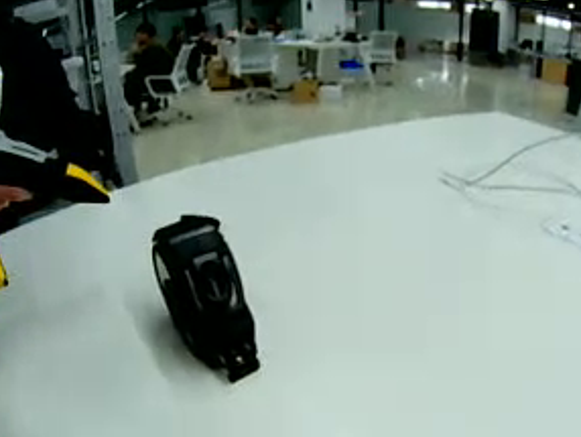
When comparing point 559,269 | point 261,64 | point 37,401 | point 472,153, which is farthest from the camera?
point 261,64

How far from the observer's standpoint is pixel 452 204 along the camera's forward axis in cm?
47.4

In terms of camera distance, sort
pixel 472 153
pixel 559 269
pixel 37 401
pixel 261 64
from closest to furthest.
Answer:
pixel 37 401 < pixel 559 269 < pixel 472 153 < pixel 261 64

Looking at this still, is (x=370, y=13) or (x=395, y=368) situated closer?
(x=395, y=368)

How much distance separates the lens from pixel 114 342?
0.299 metres

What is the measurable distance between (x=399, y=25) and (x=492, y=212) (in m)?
5.340

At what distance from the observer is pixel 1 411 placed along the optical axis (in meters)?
0.236

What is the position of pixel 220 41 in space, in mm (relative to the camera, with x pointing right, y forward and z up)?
(-837, 4795, 2125)

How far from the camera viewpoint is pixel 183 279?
0.268 m

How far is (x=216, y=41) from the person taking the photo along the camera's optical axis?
4.901 meters

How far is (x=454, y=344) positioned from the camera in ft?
0.905

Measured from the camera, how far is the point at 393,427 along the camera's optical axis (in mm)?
220

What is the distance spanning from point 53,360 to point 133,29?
5494mm

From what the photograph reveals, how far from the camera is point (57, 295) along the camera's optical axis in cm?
36.2

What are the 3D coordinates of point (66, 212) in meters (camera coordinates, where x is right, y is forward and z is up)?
(-0.318, 0.553, 0.017)

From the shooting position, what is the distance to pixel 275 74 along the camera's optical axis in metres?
4.550

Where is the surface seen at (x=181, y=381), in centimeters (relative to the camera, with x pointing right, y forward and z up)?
(-7.3, 26.3, -10.5)

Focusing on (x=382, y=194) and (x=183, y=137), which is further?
(x=183, y=137)

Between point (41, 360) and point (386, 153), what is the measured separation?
0.538 m

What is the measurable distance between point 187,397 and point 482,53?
5783 mm

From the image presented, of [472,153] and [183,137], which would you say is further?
[183,137]

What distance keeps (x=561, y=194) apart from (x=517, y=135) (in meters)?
0.295
